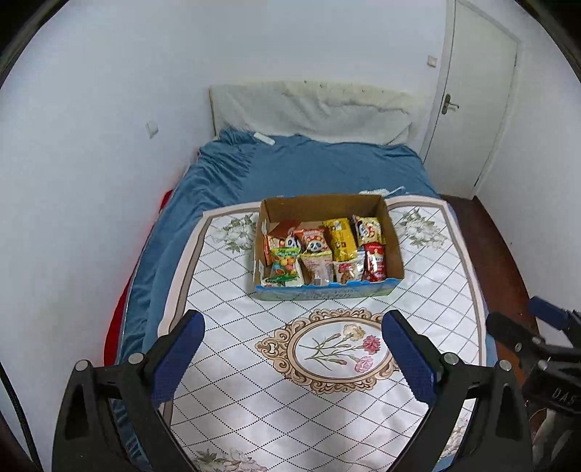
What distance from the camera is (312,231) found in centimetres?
60.9

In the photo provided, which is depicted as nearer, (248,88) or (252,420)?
(252,420)

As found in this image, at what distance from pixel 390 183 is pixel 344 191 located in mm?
307

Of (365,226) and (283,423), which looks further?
(365,226)

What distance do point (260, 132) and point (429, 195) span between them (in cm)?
121.8

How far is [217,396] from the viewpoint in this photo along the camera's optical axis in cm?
36.0

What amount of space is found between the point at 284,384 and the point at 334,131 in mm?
1567

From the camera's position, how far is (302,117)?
4.578ft

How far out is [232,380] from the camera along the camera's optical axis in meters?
0.39

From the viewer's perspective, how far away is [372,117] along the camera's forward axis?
1339 mm

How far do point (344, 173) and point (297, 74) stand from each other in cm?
80.5

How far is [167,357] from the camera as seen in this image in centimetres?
7.1

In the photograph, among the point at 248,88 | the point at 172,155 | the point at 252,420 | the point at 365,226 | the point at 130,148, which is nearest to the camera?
the point at 252,420

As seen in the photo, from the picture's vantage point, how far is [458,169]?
1.65m

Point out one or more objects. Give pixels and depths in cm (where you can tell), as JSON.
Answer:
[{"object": "floral medallion", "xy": [337, 349], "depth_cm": 47.4}, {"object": "blue bed", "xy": [308, 167], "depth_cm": 124.7}, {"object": "green candy bag", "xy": [284, 263], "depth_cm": 54.1}, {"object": "cardboard box", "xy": [394, 247], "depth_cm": 51.2}, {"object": "red packet", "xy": [376, 266], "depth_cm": 54.9}, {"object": "door", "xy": [476, 102]}]

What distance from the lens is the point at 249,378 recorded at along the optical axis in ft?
1.31

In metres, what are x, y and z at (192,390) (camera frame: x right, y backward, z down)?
(-0.209, -0.358, 0.301)

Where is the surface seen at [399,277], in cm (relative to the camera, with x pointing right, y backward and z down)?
(24.9, -47.9, 7.4)
